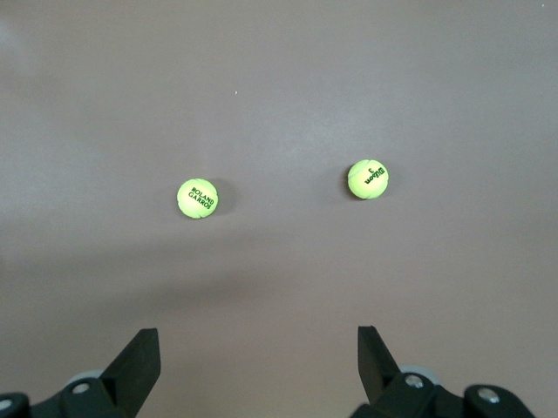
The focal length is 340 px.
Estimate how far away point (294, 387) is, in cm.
65.3
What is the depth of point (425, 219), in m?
0.631
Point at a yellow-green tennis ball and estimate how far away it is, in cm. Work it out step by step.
Pixel: (196, 196)
Endpoints: (177, 198), (217, 198)
Size in the image = 217 - 177 = 40 px
Real size ≈ 6.5 cm
Depth = focal length · real size / size in the image = 340 · 6.5 / 40 = 55.2 cm
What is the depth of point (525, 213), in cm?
63.6
